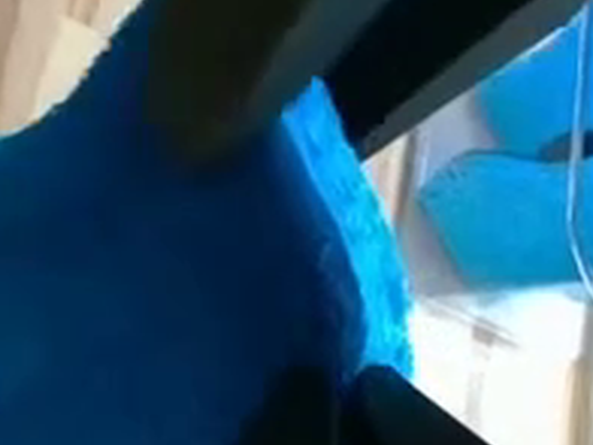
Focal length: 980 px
Given the surface at (180, 116) and the surface at (527, 280), return the one closer to the camera. the surface at (180, 116)
Is the surface at (198, 304) nearer than 200 mm to the camera or not? yes
From where this photo was taken, how far away is the surface at (234, 316)? Use millimeters. 113 mm
What is the depth value of the surface at (252, 243)? Use millimeters. 110 mm
I need the actual distance from the surface at (234, 316) to the surface at (180, 116), not the on-screen one. Use millimeters. 25 mm
